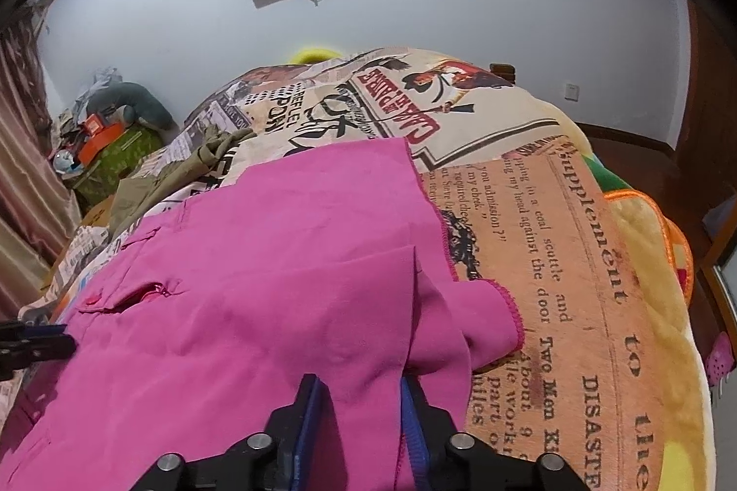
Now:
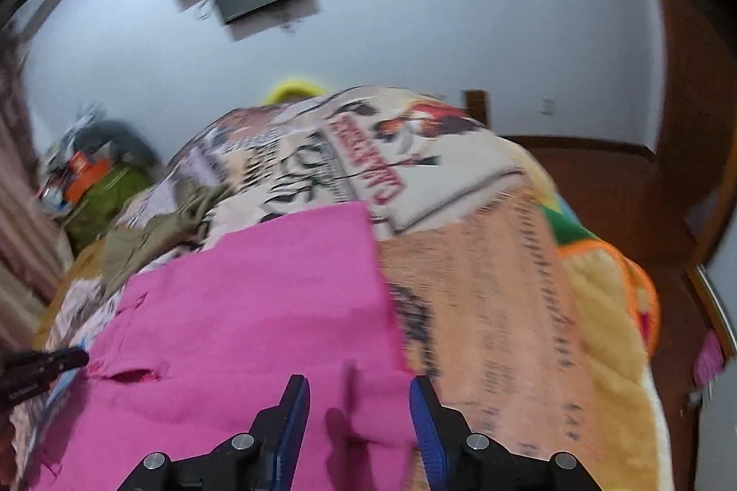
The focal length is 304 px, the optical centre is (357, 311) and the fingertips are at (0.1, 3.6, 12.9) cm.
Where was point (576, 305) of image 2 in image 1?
[624, 242]
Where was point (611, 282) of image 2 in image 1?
[652, 231]
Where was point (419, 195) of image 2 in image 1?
[455, 135]
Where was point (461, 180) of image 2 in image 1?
[497, 124]
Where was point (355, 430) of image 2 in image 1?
[396, 354]
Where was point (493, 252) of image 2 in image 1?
[535, 188]
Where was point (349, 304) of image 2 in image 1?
[389, 219]
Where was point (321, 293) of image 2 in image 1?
[356, 211]
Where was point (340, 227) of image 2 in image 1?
[377, 156]
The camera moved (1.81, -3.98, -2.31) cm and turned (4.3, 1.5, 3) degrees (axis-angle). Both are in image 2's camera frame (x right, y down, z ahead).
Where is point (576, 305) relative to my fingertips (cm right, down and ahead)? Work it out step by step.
Same point in image 1: (624, 242)
Lens distortion: too large to triangulate
Estimated depth ≈ 17.5 cm
Right of the camera ≈ 15.6 cm
Down from the camera ≈ -0.4 cm
From the fingertips = (right, down, depth) - fingertips = (15.6, -0.4, 17.5) - (0.1, 3.6, 12.9) = (15.5, -4.0, 4.6) cm
Between the fingers? no
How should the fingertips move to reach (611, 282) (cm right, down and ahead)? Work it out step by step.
Same point in image 1: (652, 231)
Lens distortion: too large to triangulate
Estimated depth ≈ 17.5 cm
Right of the camera ≈ 20.0 cm
Down from the camera ≈ -2.3 cm
From the fingertips = (right, down, depth) - fingertips = (20.0, -2.3, 17.5) - (0.1, 3.6, 12.9) = (19.9, -5.9, 4.6) cm
Between the fingers? no
